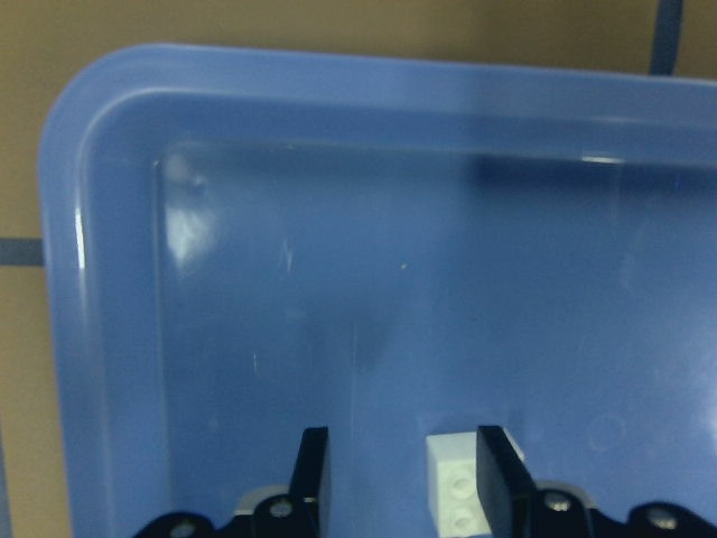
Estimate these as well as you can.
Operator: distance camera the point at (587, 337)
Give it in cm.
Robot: 20.1 centimeters
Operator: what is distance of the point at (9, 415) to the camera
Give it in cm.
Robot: 19.0 centimeters
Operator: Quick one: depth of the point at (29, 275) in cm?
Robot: 18.1 centimeters
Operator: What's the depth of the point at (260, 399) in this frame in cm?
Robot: 19.6 centimeters
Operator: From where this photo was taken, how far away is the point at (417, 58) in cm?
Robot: 17.8 centimeters
